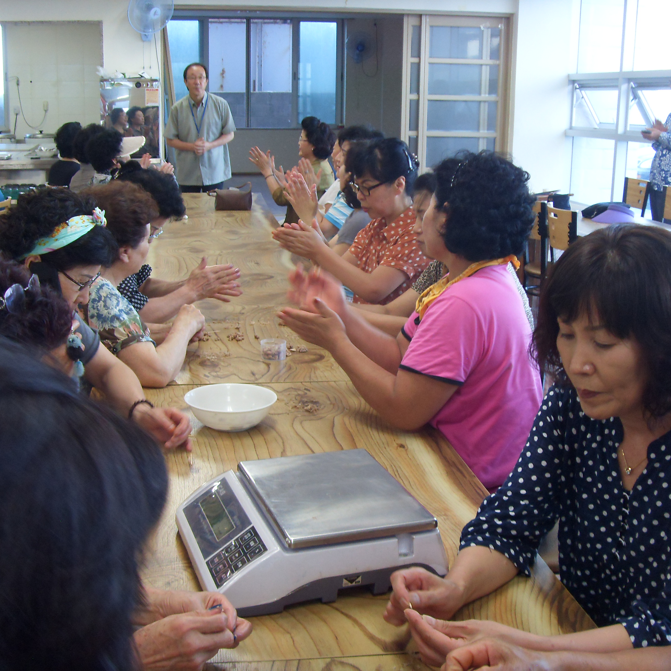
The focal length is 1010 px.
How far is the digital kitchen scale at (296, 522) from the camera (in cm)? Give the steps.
Opposite edges: (188, 556), (431, 514)
Actual size ≈ 39.1 cm
Size in pixels = √((431 - 188)² + (556 - 514)²) = 247 px
Depth = focal length × actual size / size in pixels = 1010 × 39.1 / 247 = 159.9 cm
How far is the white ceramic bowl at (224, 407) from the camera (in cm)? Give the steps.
Opposite edges: (184, 397), (276, 401)
Actual size ≈ 20.2 cm
Size in pixels = √((276 - 184)² + (401 - 397)²) = 92 px
Depth = focal length × actual size / size in pixels = 1010 × 20.2 / 92 = 221.8 cm
